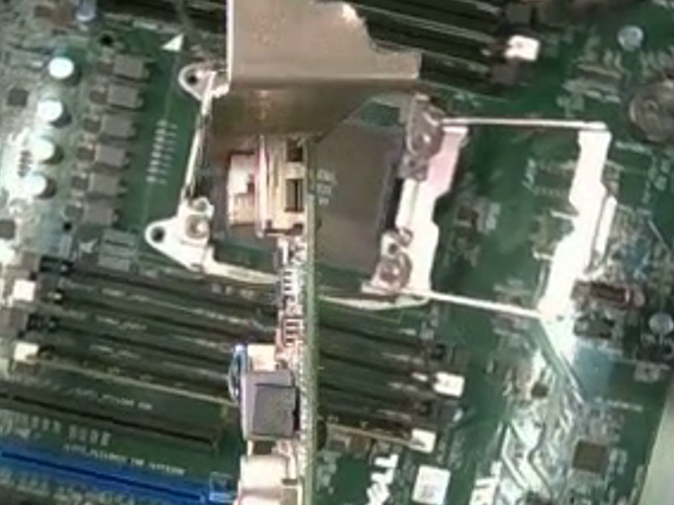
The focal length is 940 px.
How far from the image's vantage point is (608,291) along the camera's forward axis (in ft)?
1.100

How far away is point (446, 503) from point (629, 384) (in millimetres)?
78

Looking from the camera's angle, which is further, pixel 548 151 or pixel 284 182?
pixel 548 151

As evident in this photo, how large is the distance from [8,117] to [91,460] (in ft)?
0.411

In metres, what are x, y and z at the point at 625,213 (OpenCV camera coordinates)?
(0.100, -0.013, 0.351)

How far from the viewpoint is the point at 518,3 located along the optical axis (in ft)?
1.094

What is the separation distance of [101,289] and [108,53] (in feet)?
0.271

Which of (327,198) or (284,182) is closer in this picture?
(284,182)

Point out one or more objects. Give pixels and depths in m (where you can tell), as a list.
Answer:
- bracket (294, 48)
- gpu (289, 499): 0.148 m

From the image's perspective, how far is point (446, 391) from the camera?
323 mm

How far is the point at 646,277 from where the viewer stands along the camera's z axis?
35.0cm

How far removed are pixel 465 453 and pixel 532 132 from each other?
11.6 centimetres

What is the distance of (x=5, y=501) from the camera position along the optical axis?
31.7cm

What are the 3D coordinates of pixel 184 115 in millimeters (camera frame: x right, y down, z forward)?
(-54, -48, 334)

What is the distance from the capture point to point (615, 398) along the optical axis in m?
0.347

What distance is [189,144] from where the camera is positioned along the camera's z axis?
0.333 m

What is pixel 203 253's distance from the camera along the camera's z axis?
13.03 inches
